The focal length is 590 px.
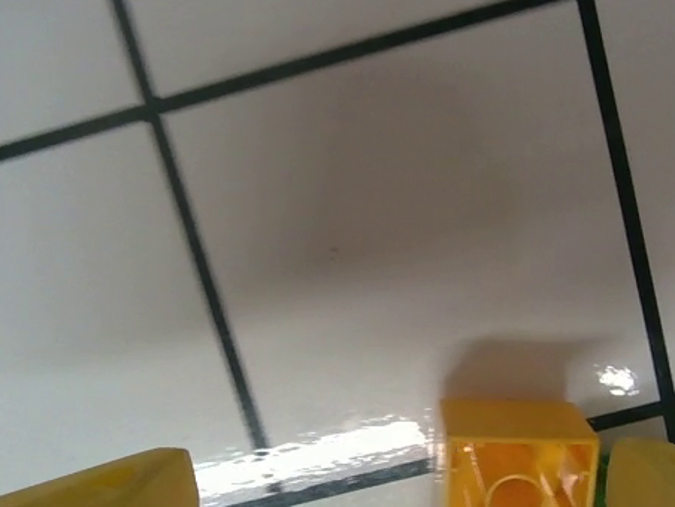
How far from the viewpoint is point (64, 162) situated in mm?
142

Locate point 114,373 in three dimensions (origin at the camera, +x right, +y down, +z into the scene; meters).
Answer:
(-0.055, 0.029, 0.149)

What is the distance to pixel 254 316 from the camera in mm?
143

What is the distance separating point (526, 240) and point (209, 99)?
0.079m

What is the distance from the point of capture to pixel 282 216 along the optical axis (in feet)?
0.456

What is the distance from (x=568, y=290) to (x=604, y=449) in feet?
0.135

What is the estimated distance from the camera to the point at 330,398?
0.144 metres

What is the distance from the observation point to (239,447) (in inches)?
5.86

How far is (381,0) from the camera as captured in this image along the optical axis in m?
0.129

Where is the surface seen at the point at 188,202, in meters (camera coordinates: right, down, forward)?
(-0.034, -0.012, 0.141)

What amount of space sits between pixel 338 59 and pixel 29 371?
0.350 feet

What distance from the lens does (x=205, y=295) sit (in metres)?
0.144

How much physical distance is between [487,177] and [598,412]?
0.064 meters

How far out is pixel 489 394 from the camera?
0.141 metres

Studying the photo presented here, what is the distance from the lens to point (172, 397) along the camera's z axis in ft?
0.487

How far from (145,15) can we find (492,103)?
0.262 feet

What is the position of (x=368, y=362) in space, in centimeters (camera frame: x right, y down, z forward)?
(0.8, 2.6, 14.2)

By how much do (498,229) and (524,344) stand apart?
2.9cm
